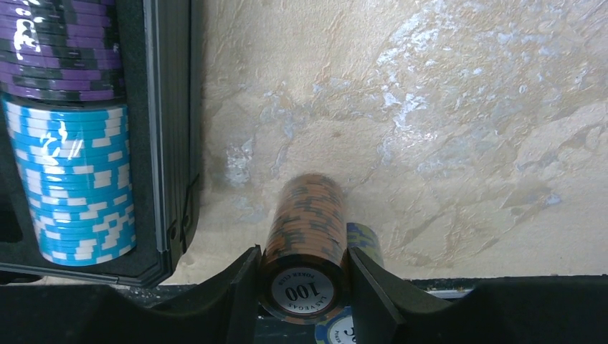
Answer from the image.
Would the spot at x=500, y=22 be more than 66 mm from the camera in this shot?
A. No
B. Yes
B
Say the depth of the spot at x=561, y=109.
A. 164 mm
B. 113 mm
A
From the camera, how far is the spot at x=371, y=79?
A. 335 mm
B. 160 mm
B
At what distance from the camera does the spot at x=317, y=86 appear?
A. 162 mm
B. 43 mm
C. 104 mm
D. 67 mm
A
